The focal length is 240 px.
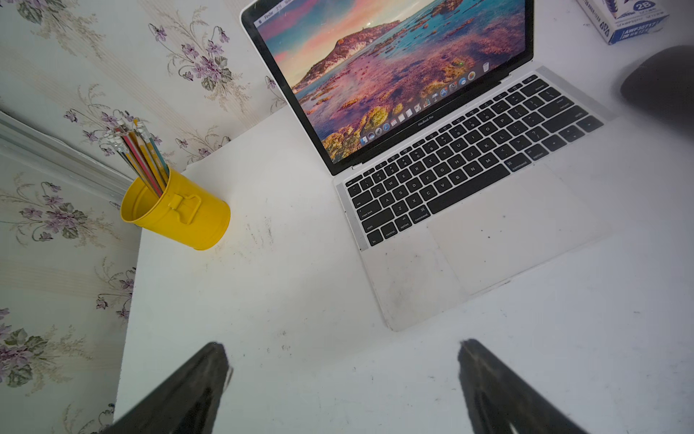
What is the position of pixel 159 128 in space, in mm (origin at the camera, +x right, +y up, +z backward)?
(-379, 165, -503)

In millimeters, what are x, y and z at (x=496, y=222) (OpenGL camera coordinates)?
(160, -8, -255)

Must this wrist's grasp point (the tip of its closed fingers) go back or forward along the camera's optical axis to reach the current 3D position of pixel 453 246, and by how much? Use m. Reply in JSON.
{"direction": "forward", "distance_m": 0.166}

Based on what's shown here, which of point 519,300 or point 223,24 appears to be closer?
point 519,300

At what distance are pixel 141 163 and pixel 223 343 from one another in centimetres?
24.6

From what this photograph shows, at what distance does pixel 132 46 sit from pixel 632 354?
70.6 cm

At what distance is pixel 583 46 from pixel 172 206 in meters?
0.566

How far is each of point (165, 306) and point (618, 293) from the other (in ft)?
1.854

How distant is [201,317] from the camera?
361 millimetres

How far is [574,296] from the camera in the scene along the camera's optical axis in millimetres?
214

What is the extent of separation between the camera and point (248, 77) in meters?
0.477

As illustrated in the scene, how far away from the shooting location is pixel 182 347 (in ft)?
1.157

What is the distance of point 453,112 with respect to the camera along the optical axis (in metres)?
0.327

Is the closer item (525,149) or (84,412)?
(525,149)

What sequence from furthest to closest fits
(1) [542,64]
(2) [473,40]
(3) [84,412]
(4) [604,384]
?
1. (3) [84,412]
2. (1) [542,64]
3. (2) [473,40]
4. (4) [604,384]

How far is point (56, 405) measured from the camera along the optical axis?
34.3cm

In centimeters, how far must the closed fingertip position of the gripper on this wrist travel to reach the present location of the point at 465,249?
20.6

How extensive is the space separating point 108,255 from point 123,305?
9.8 cm

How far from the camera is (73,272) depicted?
1.392 feet

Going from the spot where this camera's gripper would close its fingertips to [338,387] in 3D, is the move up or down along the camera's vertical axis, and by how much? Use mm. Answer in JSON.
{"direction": "down", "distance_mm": 120}

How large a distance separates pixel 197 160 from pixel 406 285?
0.550 metres

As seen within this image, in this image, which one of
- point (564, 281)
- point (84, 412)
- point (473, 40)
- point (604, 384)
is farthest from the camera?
point (84, 412)

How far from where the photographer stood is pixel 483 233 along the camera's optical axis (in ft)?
0.837

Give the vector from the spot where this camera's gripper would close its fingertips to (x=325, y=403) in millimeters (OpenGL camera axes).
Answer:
(-18, -135, -158)

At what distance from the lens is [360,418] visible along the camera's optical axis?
0.237m

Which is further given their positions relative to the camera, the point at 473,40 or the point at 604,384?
the point at 473,40

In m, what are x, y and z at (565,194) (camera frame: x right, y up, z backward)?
(0.220, 0.018, -0.241)
